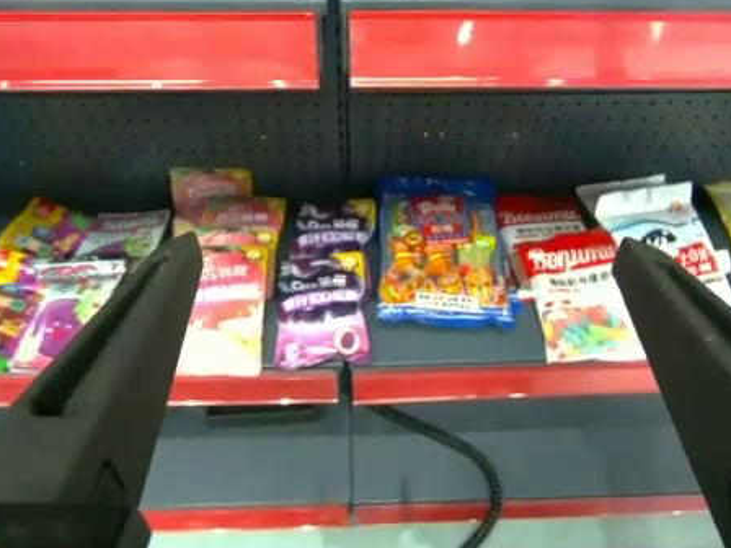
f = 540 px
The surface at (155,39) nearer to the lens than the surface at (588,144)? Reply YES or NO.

YES

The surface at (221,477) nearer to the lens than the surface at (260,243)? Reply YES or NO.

NO

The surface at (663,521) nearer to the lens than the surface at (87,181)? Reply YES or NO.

NO

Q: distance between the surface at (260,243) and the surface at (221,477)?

They're about 18.7 inches apart.

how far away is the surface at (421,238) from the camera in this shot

It's about 27.2 inches away.

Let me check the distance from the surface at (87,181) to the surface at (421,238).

approx 19.0 inches

